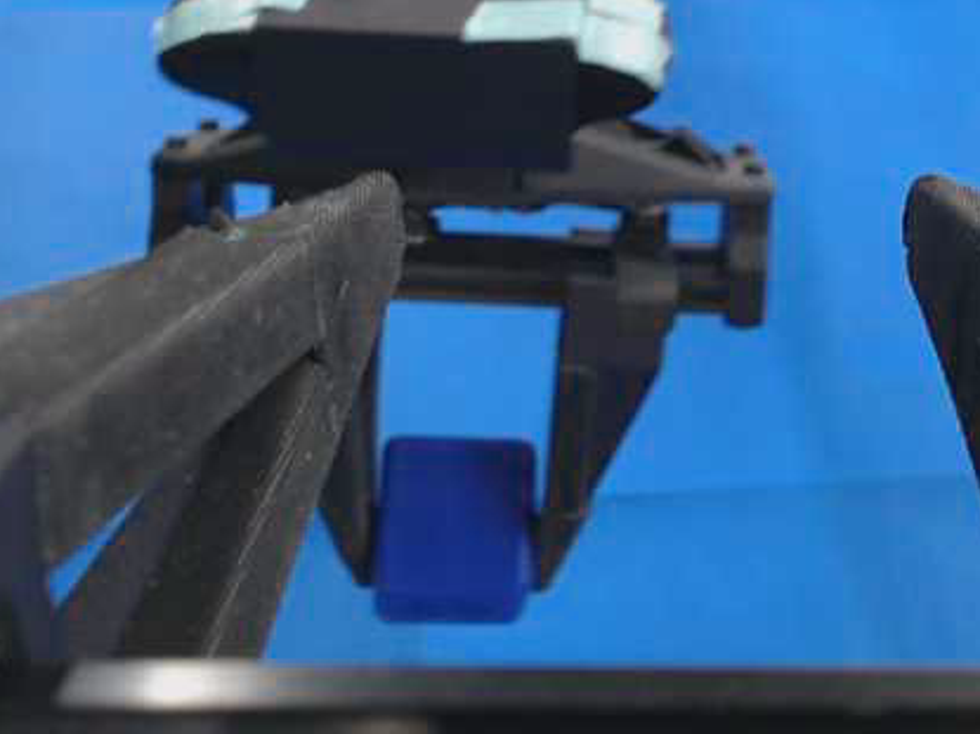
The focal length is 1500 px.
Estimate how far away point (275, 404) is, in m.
0.141
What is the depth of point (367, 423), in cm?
34.5
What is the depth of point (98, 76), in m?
0.619
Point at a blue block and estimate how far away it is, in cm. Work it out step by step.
Pixel: (456, 496)
Opposite edges: (452, 620), (456, 439)
Span in pixels = sqrt((456 - 452)^2 + (620 - 439)^2) = 181 px
True span: about 4.2 cm
Distance from the camera = focal length * true span / span in pixels = 1500 * 4.2 / 181 = 34.8 cm
